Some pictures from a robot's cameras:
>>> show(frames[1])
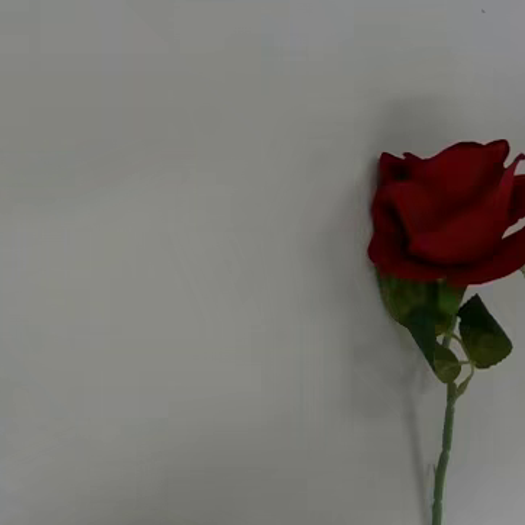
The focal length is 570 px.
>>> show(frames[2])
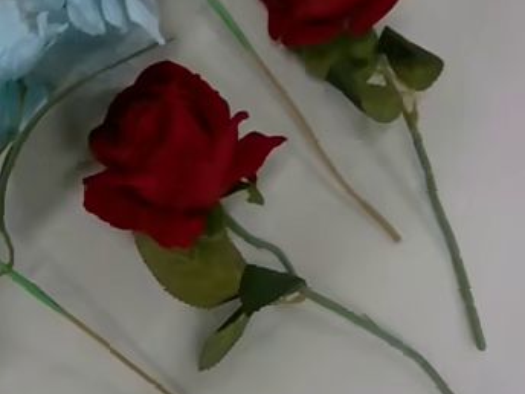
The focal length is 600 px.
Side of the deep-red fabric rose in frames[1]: right.
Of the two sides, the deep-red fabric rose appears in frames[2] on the left.
